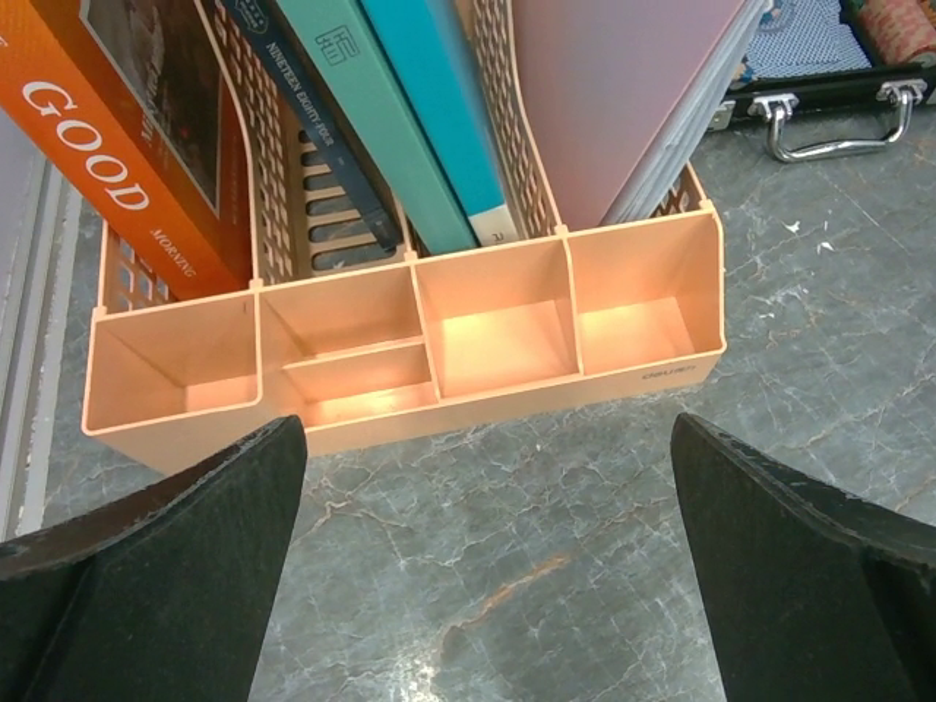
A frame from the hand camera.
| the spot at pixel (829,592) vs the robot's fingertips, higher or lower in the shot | Lower. |
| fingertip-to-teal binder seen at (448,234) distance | 0.194 m. |
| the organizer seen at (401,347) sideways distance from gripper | 0.048 m to the left. |
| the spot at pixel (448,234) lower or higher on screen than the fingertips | Higher. |
